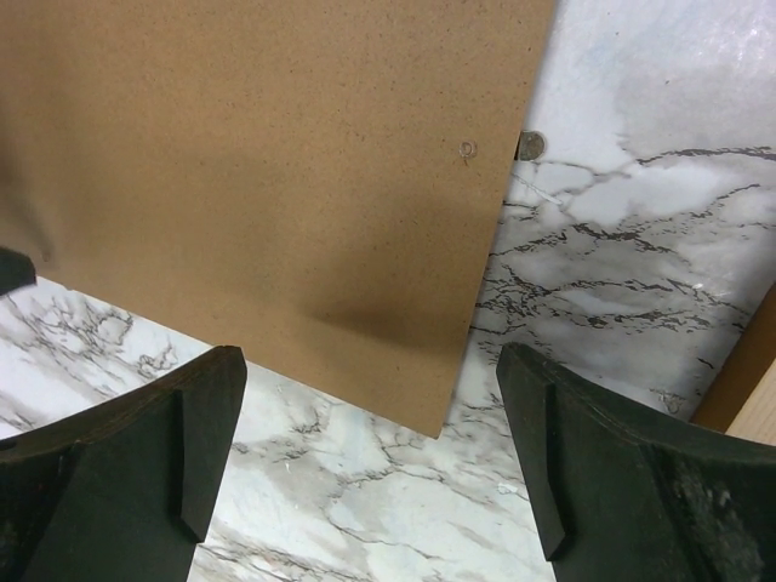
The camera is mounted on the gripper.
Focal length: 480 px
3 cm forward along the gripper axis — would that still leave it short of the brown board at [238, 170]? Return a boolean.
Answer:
True
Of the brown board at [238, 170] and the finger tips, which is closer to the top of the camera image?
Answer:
The brown board at [238, 170]
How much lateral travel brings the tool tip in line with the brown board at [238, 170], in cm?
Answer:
4.5 left
